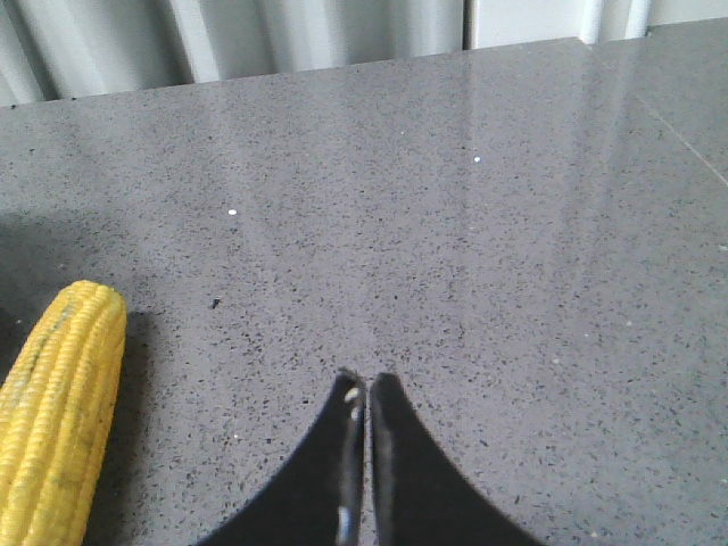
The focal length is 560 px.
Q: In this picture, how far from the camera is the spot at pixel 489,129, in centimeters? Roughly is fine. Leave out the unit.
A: 47
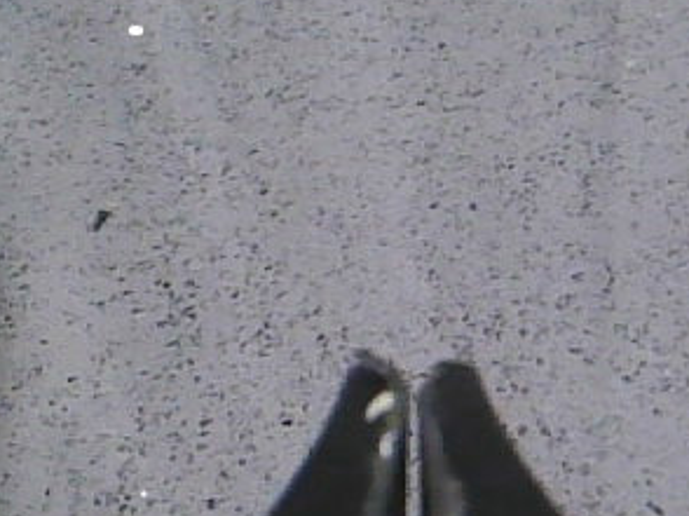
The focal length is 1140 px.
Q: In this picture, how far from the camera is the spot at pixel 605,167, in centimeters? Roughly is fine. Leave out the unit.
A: 33
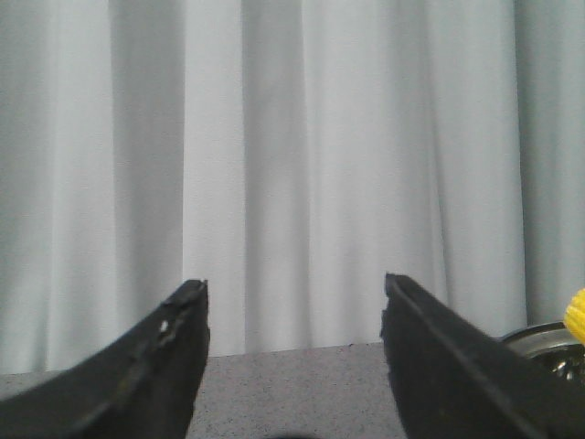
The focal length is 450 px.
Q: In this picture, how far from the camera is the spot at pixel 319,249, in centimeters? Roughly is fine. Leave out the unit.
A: 64
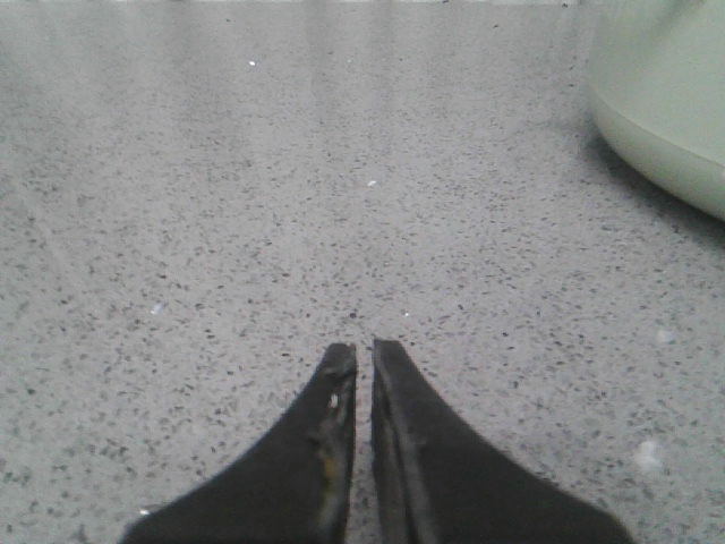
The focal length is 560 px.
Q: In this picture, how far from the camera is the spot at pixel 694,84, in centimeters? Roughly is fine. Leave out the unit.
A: 21
